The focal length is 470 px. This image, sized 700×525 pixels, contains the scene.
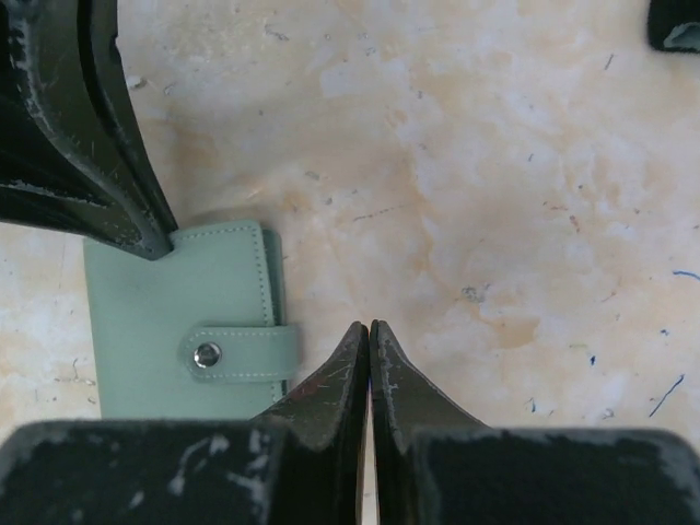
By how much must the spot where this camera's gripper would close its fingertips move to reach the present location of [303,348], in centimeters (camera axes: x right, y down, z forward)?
(-2.7, 1.6, 6.0)

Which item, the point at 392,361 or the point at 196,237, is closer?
the point at 392,361

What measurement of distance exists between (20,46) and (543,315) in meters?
0.196

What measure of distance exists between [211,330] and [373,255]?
7.4 centimetres

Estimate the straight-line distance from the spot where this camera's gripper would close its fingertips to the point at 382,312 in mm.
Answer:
59

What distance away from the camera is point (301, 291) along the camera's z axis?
208 mm

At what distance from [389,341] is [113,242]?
116 mm

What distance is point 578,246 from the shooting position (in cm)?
20.3

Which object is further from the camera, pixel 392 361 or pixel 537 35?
pixel 537 35

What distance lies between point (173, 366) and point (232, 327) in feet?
0.100

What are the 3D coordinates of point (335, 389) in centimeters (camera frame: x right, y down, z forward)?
(-0.3, 2.4, 9.0)

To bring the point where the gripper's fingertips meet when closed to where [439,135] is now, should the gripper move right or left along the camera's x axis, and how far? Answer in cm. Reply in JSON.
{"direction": "right", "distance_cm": 3.2}

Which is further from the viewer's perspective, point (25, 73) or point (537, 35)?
point (537, 35)

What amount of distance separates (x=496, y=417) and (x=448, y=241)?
0.268 feet

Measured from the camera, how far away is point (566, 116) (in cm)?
20.1

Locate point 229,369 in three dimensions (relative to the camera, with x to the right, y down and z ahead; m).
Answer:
(-0.049, 0.044, 0.197)

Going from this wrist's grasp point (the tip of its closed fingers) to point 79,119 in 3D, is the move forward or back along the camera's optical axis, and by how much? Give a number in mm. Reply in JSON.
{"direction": "back", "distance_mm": 23}

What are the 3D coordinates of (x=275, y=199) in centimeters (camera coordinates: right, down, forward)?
(-3.2, -2.7, 20.7)

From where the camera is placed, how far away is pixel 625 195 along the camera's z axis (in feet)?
0.662

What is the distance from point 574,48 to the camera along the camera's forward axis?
20.0 centimetres

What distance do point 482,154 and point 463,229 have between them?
0.110ft

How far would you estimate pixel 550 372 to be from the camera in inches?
8.10

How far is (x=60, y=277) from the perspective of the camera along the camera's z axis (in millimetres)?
211

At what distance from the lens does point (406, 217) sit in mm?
205

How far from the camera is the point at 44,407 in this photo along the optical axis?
214mm
